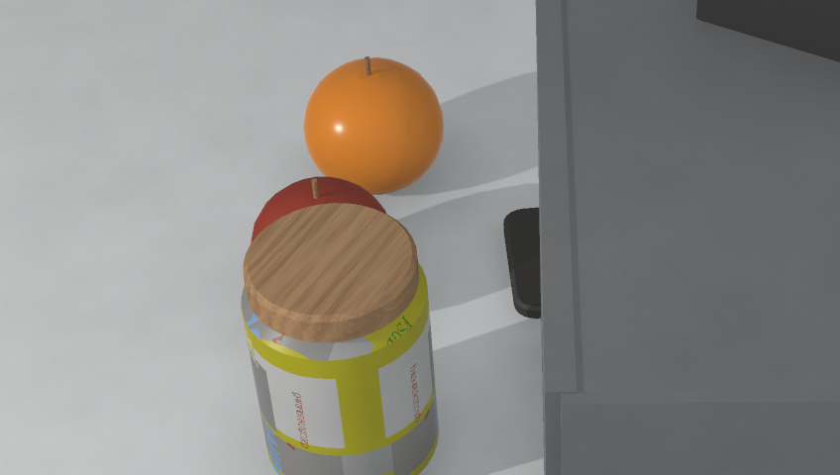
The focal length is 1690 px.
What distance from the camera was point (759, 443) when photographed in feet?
1.308

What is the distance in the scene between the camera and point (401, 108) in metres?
0.833

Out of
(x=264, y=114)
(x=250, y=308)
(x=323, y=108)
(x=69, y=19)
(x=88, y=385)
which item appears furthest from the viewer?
(x=69, y=19)

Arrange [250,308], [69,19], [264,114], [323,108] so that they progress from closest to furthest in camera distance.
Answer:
[250,308], [323,108], [264,114], [69,19]

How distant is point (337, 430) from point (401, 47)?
341mm

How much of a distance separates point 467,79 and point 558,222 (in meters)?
0.512

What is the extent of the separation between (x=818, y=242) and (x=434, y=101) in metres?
0.440

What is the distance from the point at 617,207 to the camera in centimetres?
44.2

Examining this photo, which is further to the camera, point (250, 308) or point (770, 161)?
point (250, 308)

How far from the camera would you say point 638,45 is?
49.5 cm

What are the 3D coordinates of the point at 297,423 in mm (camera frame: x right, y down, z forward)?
(-50, 76, 690)

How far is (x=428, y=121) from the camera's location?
0.842 m

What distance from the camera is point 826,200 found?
439 mm

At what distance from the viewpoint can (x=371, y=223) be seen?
0.688 m

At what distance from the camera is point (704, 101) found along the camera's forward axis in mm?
473

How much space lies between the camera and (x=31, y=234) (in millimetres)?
868

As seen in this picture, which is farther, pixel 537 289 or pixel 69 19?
pixel 69 19

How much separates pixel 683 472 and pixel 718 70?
131 millimetres

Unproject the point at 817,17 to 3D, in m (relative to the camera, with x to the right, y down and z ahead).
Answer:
(0.112, -0.062, 0.477)

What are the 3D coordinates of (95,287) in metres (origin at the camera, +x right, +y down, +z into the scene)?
(-0.160, 0.025, 0.835)

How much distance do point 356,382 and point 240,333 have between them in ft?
0.488

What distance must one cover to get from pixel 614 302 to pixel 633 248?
20 mm

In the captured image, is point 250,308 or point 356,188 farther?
point 356,188
